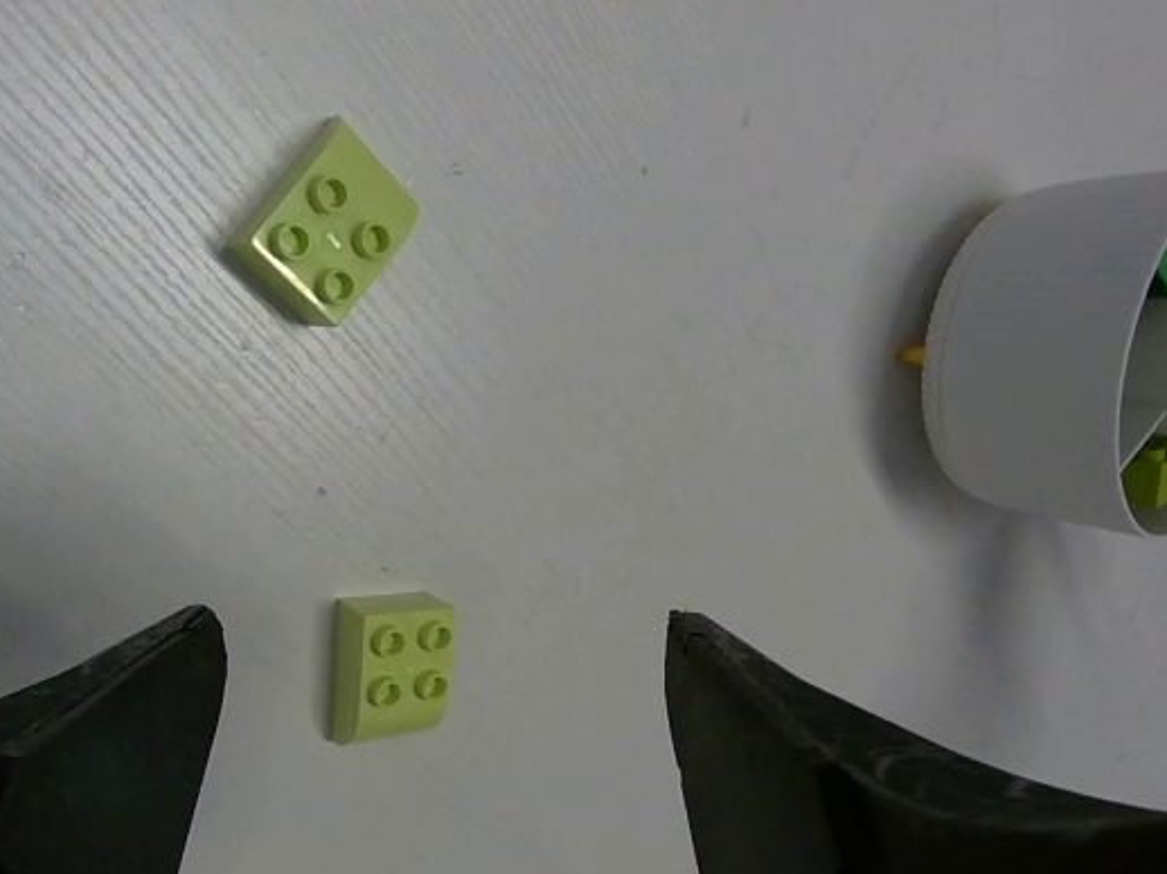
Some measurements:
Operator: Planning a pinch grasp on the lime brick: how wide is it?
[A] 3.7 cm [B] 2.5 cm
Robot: A
